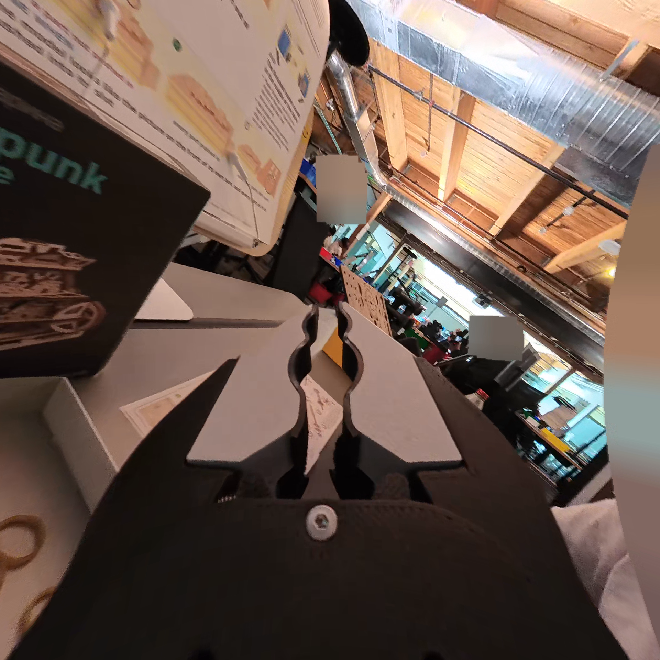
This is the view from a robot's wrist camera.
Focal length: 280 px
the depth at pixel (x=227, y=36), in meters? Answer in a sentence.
Looking through the camera, pixel (x=227, y=36) is about 0.238m away.
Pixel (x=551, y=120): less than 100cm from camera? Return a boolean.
False
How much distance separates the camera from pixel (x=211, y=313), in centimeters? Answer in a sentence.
The distance from the camera to pixel (x=211, y=313) is 43.9cm.
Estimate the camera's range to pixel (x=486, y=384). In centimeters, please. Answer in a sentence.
The camera sees pixel (x=486, y=384) at a depth of 199.2cm.
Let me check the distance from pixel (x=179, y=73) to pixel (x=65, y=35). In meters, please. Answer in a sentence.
The estimated distance from pixel (x=65, y=35) to pixel (x=179, y=73) is 0.077m.
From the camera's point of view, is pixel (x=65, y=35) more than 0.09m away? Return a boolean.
True
